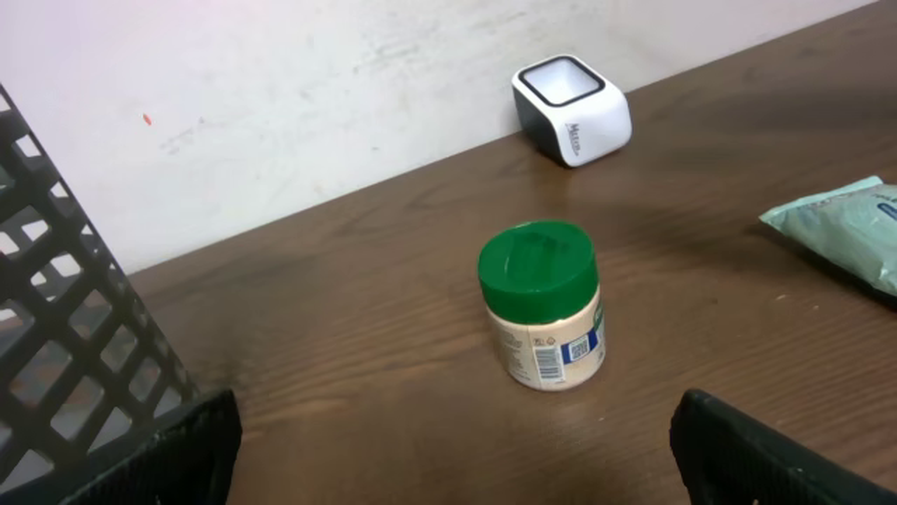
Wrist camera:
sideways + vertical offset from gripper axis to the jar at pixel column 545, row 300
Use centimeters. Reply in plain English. The alignment correction needed for the jar at pixel column 545, row 300 in the tool frame is 4.9 cm right and 5.4 cm down.
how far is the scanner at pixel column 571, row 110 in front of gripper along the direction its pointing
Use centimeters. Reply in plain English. Only counting the approach direction, the scanner at pixel column 571, row 110 is forward of the fingertip plane by 41.7 cm.
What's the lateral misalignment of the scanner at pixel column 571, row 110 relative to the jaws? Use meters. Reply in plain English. I need to move sideways to line up with the scanner at pixel column 571, row 110, and the move is 0.123 m right.
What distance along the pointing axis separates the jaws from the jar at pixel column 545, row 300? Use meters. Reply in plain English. For the fingertips to be even with the jar at pixel column 545, row 300, the arm must advance 0.131 m.
